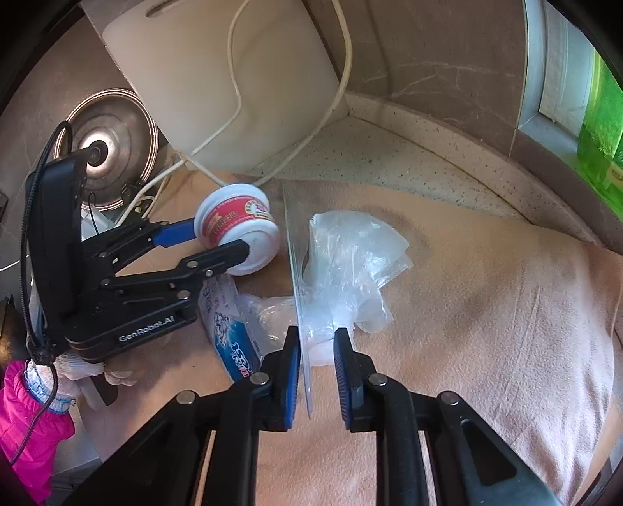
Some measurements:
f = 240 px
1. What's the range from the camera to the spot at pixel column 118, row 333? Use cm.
roughly 8.6 centimeters
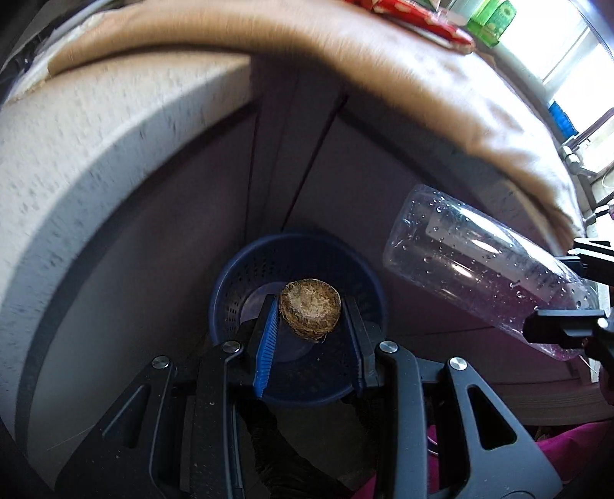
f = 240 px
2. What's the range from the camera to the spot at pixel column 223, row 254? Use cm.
roughly 34.9 centimeters
